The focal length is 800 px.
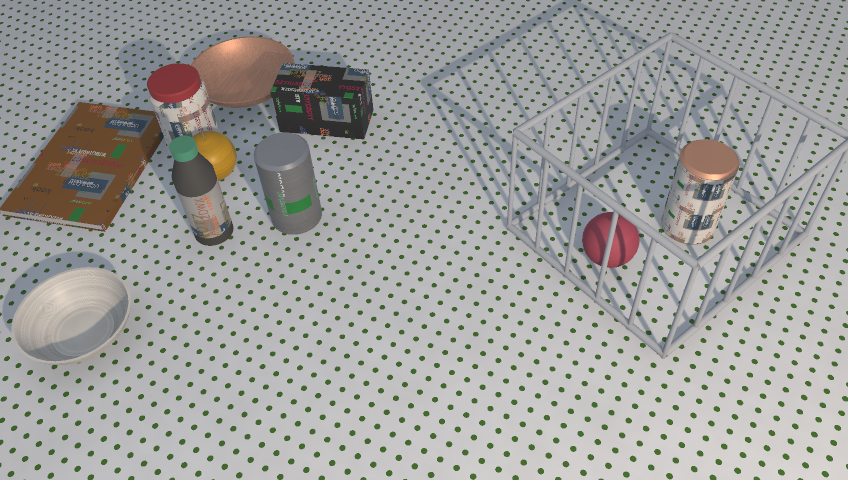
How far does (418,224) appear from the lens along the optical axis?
1.02 meters

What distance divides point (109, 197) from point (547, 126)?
580 mm

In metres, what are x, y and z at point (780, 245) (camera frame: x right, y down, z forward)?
(0.438, 0.007, 0.978)

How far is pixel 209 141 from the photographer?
1043 mm

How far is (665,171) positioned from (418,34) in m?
0.46

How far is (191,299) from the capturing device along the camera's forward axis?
0.96 meters

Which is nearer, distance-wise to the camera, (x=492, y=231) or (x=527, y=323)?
(x=527, y=323)

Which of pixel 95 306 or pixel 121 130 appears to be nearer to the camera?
pixel 95 306

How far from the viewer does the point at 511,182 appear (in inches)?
37.11

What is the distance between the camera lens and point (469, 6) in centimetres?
132.5

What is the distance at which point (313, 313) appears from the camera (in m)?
0.94

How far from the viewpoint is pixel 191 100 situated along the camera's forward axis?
3.448 feet

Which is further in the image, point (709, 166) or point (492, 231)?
point (492, 231)

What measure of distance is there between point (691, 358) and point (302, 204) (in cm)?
48.8

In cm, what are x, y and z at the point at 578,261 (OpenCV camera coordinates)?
(18.9, 2.6, 97.4)

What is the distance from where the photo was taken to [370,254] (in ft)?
3.26

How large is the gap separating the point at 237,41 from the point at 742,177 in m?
0.76
